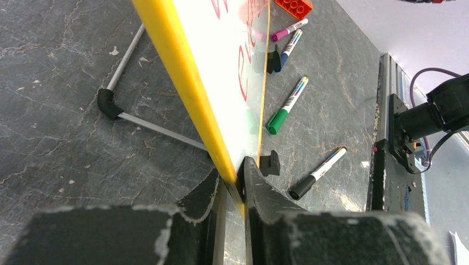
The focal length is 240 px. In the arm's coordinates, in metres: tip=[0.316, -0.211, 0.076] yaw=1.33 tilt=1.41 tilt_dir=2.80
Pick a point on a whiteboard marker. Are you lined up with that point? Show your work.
Whiteboard marker: at (297, 192)
Going straight down, the gripper lands at: (194, 189)
Gap right in the picture: about 0.114 m
Gap up in the picture: about 0.010 m
Picture right, in the arm's axes = (cos(yaw), sin(yaw)) = (cos(1.33), sin(1.33)) = (0.238, 0.971)
Picture up, in the arm's axes = (-sin(yaw), cos(yaw)) = (-0.971, 0.238)
Move = gap right * picture right + gap up * picture up = 0.114 * (0.238, 0.971) + 0.010 * (-0.971, 0.238) = (0.017, 0.113) m
Target = tip + move = (0.316, -0.211) + (0.017, 0.113) = (0.333, -0.098) m
Distance to move = sqrt(0.017^2 + 0.113^2) = 0.114 m
Lined up (within 0.02 m)? 0.114 >= 0.02, so no
